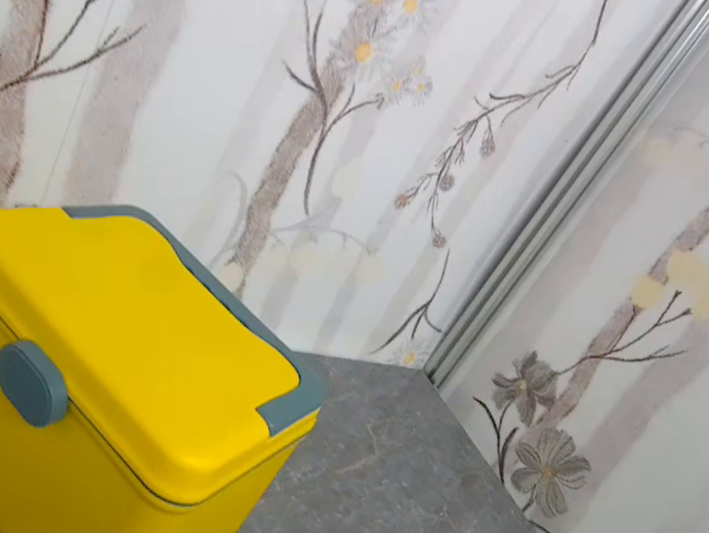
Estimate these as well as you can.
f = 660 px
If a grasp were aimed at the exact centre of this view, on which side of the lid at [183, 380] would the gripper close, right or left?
Right

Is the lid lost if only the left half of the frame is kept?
No

